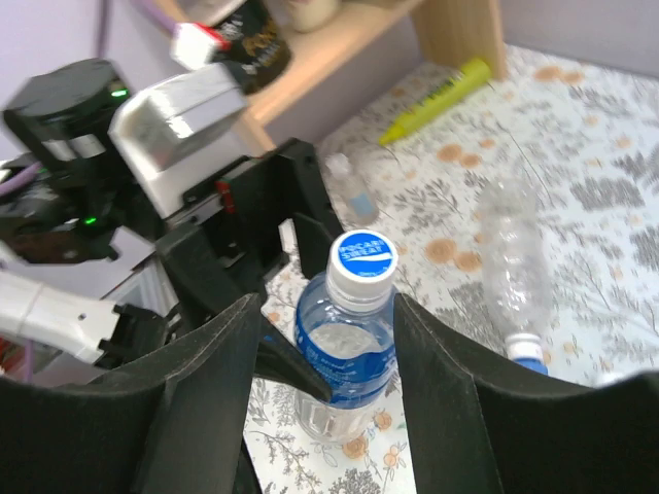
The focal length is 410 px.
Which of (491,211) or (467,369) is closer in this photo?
(467,369)

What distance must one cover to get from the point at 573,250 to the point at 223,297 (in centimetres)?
40.5

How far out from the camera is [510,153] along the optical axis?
56.5 cm

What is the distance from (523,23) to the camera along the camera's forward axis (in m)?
0.679

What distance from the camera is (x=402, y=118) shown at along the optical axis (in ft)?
2.208

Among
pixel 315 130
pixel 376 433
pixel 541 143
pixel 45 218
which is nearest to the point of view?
pixel 45 218

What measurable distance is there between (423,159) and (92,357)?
0.526 metres

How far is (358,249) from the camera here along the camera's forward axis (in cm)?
18.1

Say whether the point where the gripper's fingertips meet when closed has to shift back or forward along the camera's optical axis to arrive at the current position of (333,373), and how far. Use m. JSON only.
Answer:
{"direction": "forward", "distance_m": 0.062}

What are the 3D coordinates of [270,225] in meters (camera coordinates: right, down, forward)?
(-0.037, -0.016, 0.255)

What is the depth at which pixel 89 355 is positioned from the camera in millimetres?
452

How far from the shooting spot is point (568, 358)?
1.269ft

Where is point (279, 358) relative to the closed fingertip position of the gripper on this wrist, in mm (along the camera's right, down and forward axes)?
(-25, 38, 66)

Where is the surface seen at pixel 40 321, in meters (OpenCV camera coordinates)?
(-0.309, 0.075, 0.427)

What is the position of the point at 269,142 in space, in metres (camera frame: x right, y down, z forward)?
(-0.077, -0.138, 0.511)

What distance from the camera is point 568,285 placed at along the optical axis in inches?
16.79

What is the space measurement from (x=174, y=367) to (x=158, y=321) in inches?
18.80

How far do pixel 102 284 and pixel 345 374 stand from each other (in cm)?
73.9

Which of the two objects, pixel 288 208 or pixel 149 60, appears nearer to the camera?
pixel 288 208

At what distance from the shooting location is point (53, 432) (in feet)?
0.142

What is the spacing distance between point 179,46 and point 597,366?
0.421m

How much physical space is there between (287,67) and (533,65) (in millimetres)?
412

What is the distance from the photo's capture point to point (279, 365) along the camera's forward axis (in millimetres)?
221

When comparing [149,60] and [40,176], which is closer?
[40,176]

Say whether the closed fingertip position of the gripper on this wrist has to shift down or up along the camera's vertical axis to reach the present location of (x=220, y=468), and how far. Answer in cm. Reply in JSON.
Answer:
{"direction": "down", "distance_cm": 3.3}

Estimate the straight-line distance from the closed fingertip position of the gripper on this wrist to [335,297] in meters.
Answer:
0.041

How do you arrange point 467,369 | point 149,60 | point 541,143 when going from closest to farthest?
point 467,369 < point 541,143 < point 149,60
